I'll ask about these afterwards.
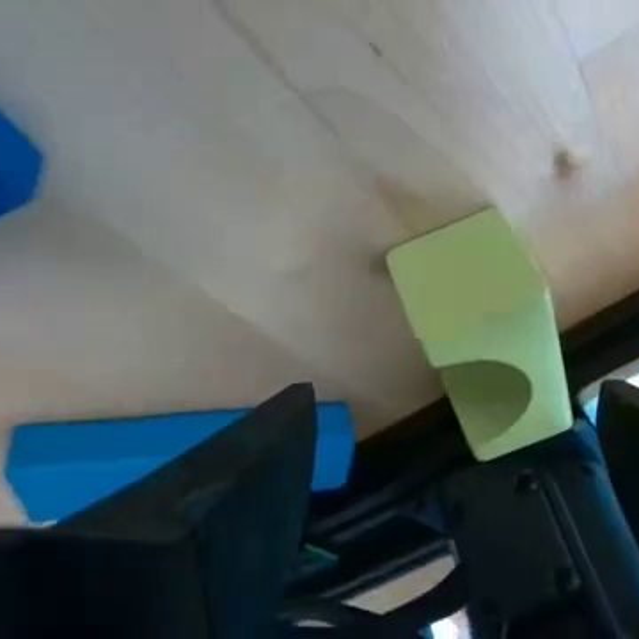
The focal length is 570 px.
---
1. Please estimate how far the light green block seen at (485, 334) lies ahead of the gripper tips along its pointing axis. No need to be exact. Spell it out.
One centimetre.
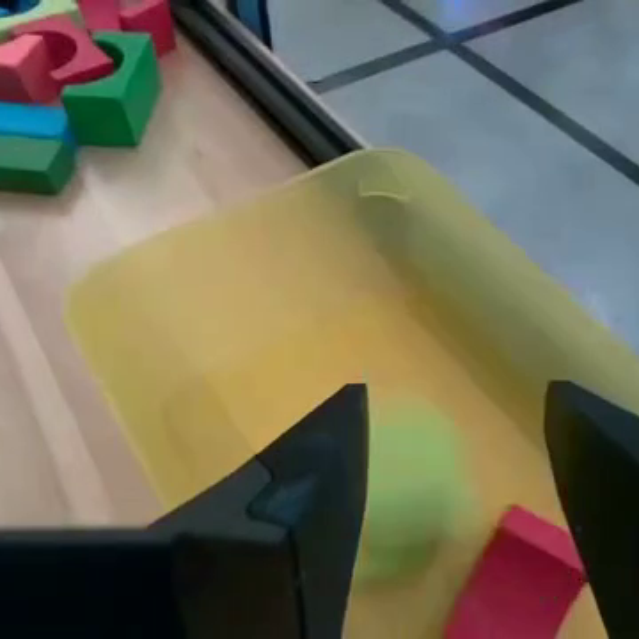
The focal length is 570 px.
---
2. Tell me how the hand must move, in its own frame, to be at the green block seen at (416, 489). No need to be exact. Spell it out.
Left zero centimetres; down seven centimetres; forward seven centimetres.
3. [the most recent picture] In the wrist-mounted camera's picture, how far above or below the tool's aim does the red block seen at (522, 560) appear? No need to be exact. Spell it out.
Down seven centimetres.
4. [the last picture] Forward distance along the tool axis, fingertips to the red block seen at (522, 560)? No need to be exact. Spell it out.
Three centimetres.
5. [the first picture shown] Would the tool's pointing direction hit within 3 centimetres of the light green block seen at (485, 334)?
Yes.
